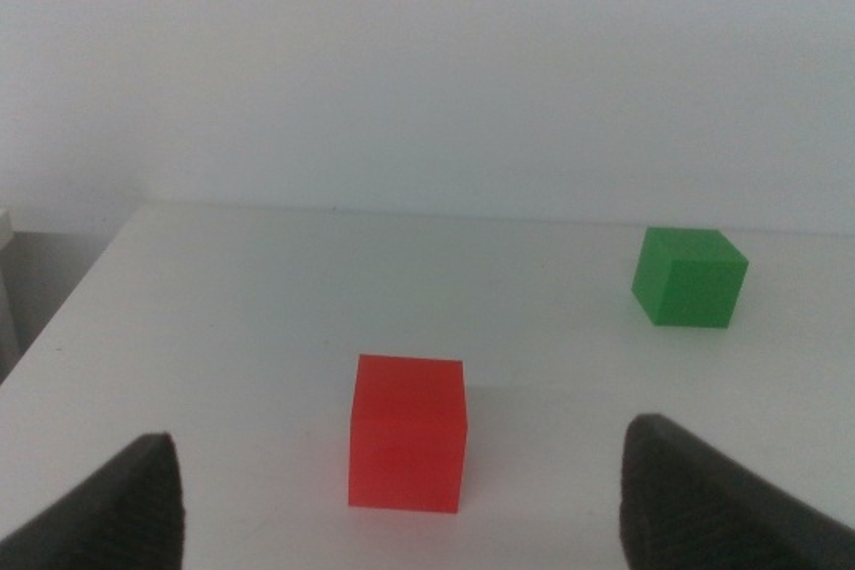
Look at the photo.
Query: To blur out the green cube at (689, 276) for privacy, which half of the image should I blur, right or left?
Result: right
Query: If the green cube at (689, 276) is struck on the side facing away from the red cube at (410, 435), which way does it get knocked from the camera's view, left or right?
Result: left
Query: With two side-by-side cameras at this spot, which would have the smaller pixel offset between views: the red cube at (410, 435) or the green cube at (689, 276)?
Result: the green cube
